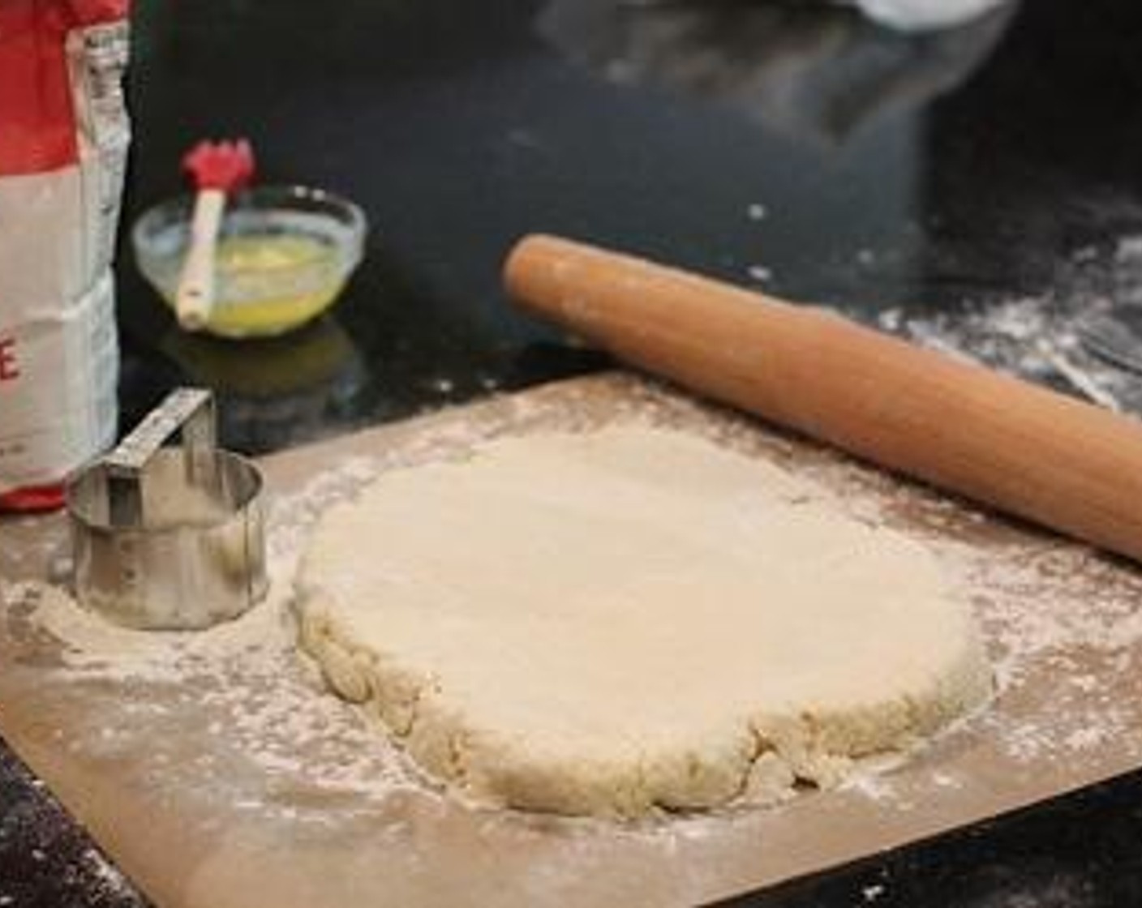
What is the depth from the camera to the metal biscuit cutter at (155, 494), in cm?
136.3
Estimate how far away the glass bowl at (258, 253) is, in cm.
161.0
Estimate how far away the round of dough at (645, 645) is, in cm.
132.2
